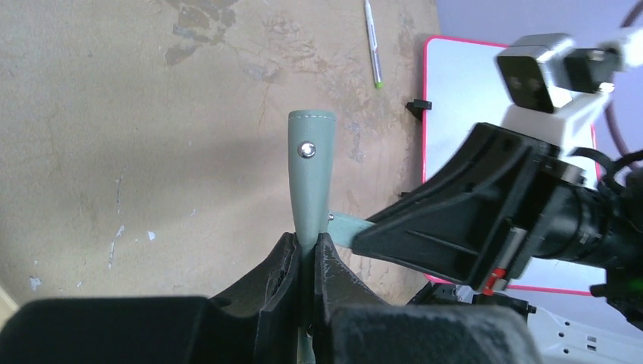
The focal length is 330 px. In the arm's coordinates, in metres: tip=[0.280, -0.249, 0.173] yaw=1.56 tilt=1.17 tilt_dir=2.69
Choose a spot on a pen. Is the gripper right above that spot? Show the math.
Pen: pixel (378, 83)
Going straight down, the gripper lands at: (172, 237)
Offset right in the picture ~ 0.272 m
Offset up in the picture ~ 0.224 m
Picture right, in the arm's axes = (cos(yaw), sin(yaw)) = (cos(1.56), sin(1.56)) = (0.011, 1.000)
Picture up, in the arm's axes = (-sin(yaw), cos(yaw)) = (-1.000, 0.011)
Move = offset right * picture right + offset up * picture up = 0.272 * (0.011, 1.000) + 0.224 * (-1.000, 0.011) = (-0.221, 0.274) m
New position = tip + move = (0.280, -0.249) + (-0.221, 0.274) = (0.059, 0.025) m
Distance to move = sqrt((-0.221)**2 + 0.274**2) = 0.352 m
Lined up (within 0.02 m)? 0.352 >= 0.02, so no
